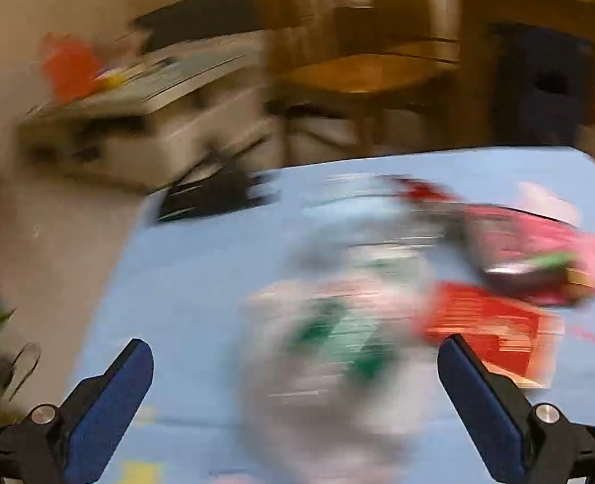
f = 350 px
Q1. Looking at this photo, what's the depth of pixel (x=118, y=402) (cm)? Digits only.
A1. 7.9

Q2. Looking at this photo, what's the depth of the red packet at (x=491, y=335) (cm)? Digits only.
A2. 21.4

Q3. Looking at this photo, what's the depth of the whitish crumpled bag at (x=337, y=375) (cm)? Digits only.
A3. 18.7

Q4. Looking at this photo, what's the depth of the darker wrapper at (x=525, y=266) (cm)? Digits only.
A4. 24.1

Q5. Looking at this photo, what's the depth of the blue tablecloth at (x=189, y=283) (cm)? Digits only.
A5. 31.6

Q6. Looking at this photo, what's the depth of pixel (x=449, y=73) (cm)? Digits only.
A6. 85.0

